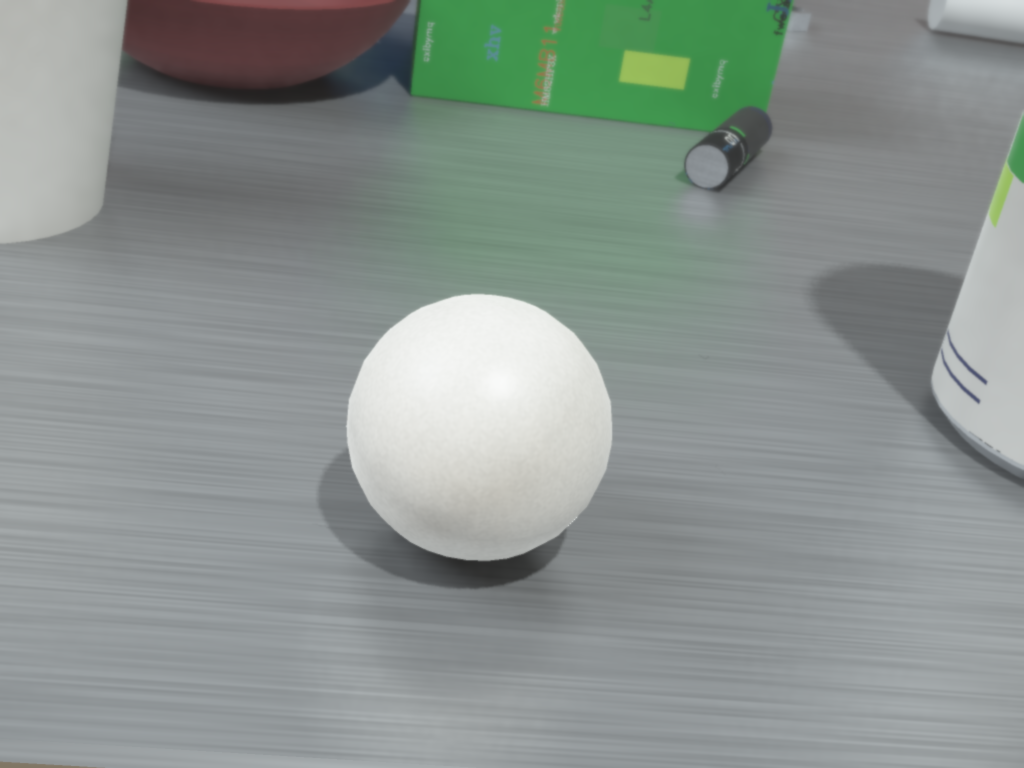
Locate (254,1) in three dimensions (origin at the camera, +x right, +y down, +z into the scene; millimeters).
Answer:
(-91, -136, 459)

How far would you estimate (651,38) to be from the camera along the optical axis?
1.378ft

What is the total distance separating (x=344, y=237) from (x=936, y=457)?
14.9cm

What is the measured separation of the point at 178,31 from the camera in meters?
0.37

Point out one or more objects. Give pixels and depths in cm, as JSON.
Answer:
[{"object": "battery", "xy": [727, 148], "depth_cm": 38.3}]

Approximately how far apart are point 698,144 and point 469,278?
10.8 cm

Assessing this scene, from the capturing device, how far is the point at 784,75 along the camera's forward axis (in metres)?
0.52

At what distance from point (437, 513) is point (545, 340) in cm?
3.1

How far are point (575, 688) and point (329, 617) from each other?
39 millimetres

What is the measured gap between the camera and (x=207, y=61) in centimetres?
38.3

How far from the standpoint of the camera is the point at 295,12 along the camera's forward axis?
36.9cm

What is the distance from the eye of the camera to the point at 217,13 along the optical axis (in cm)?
36.4

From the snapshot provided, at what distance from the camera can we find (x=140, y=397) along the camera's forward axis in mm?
243

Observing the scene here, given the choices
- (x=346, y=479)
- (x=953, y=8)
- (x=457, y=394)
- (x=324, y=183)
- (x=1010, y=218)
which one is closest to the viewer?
(x=457, y=394)

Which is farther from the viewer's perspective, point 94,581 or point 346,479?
point 346,479

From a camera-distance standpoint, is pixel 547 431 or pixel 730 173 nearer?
pixel 547 431

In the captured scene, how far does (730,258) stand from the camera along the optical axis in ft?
1.13

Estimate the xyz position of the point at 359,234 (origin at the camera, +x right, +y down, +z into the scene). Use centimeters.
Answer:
(-3.8, -3.7, 32.2)
